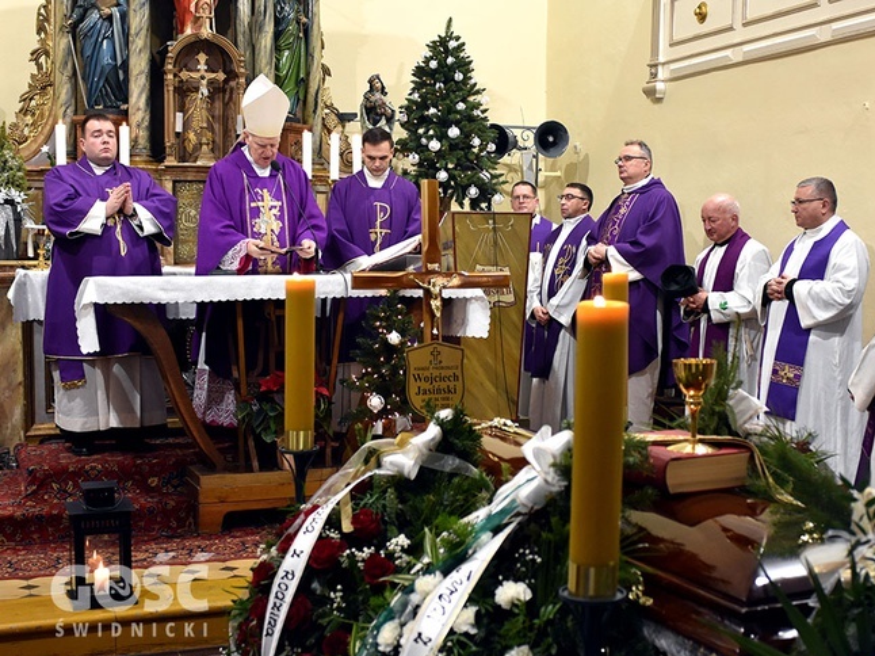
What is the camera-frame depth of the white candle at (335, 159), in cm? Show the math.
Opposite edges: (334, 131), (334, 180)
Physical size parallel to the image plane ≈ 33.7 cm
Apparent size = 180 − 131 = 49 px
Focal length ≈ 1180 px
Distance from the camera = focal length × physical size / apparent size = 1180 × 33.7 / 49 = 811.6 cm
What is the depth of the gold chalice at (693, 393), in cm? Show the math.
Opposite edges: (694, 357), (690, 453)
Physical size parallel to the image plane ≈ 13.3 cm
Apparent size = √((694 − 690)² + (453 − 357)²) = 96 px
Distance from the camera = focal length × physical size / apparent size = 1180 × 13.3 / 96 = 163.5 cm
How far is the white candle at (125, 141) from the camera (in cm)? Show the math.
Opposite edges: (125, 121), (125, 165)
Physical size parallel to the image plane ≈ 25.6 cm
Apparent size = 165 − 121 = 44 px
Distance from the camera = focal length × physical size / apparent size = 1180 × 25.6 / 44 = 686.5 cm
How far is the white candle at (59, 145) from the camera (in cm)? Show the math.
Opposite edges: (60, 121), (60, 165)
Physical size parallel to the image plane ≈ 25.0 cm
Apparent size = 165 − 121 = 44 px
Distance from the camera = focal length × physical size / apparent size = 1180 × 25.0 / 44 = 670.5 cm
